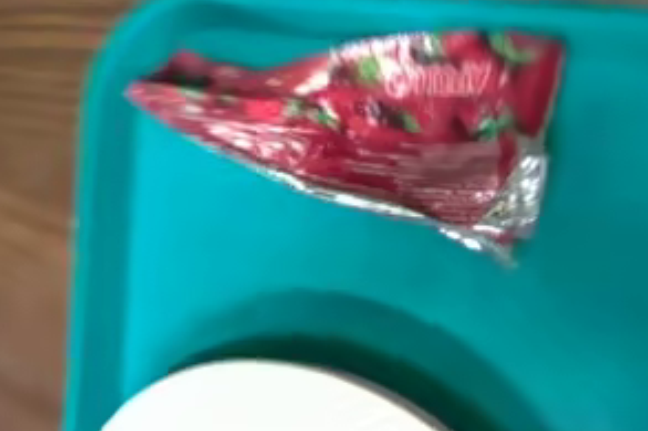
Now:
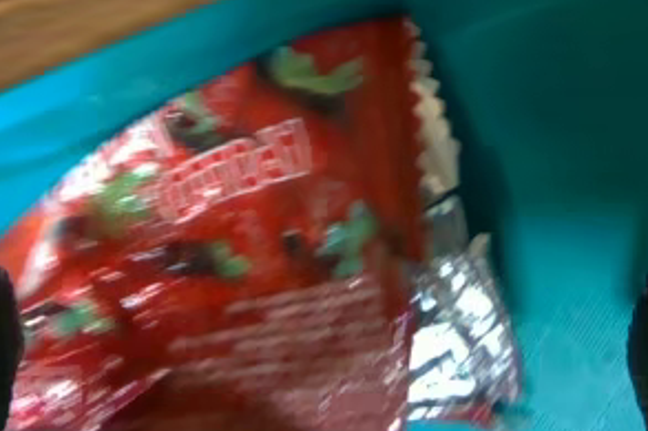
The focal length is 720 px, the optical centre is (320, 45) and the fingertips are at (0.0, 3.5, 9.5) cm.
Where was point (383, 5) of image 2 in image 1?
[555, 34]
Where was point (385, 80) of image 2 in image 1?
[545, 65]
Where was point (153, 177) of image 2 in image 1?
[390, 67]
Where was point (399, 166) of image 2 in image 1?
[533, 103]
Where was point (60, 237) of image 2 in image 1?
[332, 74]
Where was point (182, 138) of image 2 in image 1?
[416, 53]
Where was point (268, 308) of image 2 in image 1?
[424, 150]
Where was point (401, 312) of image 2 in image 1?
[505, 167]
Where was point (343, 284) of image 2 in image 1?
[481, 145]
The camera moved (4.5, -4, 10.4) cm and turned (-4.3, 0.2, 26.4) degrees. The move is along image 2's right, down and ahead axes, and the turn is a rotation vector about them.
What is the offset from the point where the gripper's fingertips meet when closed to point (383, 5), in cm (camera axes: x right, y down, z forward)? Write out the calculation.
Match in image 1: (555, 34)
Lens distortion: small
Corrected for the turn = (555, 34) rotated by (4.3, -0.2, -26.4) degrees = (513, -122)
Disparity in x = 513 - 383 = 130 px
Pixels from centre = 513 - 320 = 193 px
Depth = (focal length × move right - pixels from centre × move ahead) / disparity = (720 × 4.5 - 193 × 10.4) / 130 = (3240 - 2007.2) / 130 = 1232.8 / 130 = 9.5 cm
Right of the camera = (x - centre x) × depth / focal length = (383 - 320) × 9.5 / 720 = 0.8 cm
Down from the camera = (y - centre y) × depth / focal length = (5 - 45) × 9.5 / 720 = -0.5 cm
Offset = (right, down, depth) - fingertips = (0.8, -0.5, 9.5) - (0.0, 3.5, 9.5) = (0.8, -4.0, 0.0) cm
Between the fingers? no
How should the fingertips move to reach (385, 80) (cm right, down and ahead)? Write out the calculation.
Match in image 1: (545, 65)
Lens distortion: small
Corrected for the turn = (545, 65) rotated by (4.3, -0.2, -26.4) degrees = (517, -89)
Disparity in y = -89 - 80 = -169 px
Pixels from centre = -89 - 45 = -134 px
Depth = (focal length × move down - pixels from centre × move ahead) / disparity = (720 × (-4) - (-134) × 10.4) / (-169) = (-2880 - (-1393.6)) / (-169) = -1486.4 / (-169) = 8.8 cm
Right of the camera = (x - centre x) × depth / focal length = (385 - 320) × 8.8 / 720 = 0.8 cm
Down from the camera = (y - centre y) × depth / focal length = (80 - 45) × 8.8 / 720 = 0.4 cm
Offset = (right, down, depth) - fingertips = (0.8, 0.4, 8.8) - (0.0, 3.5, 9.5) = (0.8, -3.1, -0.7) cm
Between the fingers? no
